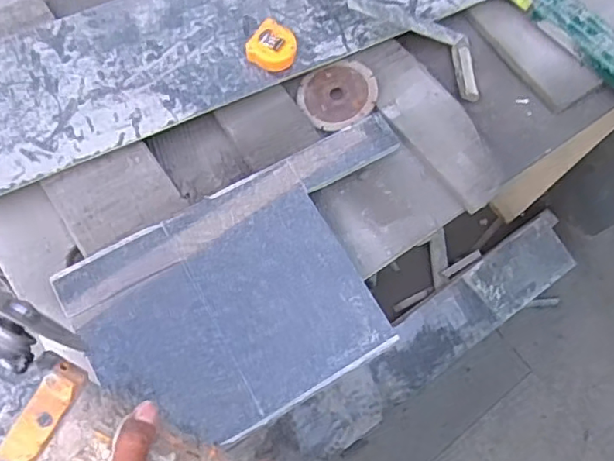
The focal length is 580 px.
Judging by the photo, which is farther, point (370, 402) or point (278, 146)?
point (370, 402)

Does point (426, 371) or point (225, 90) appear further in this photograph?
point (426, 371)

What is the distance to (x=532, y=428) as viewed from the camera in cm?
137.3

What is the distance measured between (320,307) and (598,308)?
110.2cm

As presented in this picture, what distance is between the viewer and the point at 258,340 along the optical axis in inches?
24.72

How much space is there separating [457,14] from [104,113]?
50.2 cm

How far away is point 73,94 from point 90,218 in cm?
16.3

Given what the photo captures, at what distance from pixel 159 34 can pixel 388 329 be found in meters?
0.477

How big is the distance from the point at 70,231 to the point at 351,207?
0.341 metres

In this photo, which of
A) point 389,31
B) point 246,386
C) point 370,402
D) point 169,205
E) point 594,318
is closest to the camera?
point 246,386

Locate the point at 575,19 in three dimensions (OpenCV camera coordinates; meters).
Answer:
(0.361, -0.283, 0.785)

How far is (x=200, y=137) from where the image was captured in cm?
74.4

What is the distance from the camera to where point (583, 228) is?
4.713 ft

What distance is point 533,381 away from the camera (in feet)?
4.590

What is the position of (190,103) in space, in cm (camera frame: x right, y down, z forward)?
(-14.6, -15.9, 72.6)

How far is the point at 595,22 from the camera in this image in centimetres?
78.5

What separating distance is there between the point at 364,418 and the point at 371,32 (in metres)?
0.874

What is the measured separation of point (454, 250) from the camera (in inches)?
58.42

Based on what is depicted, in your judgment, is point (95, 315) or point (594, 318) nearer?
point (95, 315)

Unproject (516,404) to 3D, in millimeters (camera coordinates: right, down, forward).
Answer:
(498, 412, 1386)

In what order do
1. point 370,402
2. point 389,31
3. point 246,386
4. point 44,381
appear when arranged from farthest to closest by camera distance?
point 370,402, point 389,31, point 246,386, point 44,381

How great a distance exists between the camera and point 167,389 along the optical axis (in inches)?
23.80

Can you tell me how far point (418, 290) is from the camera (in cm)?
145.7
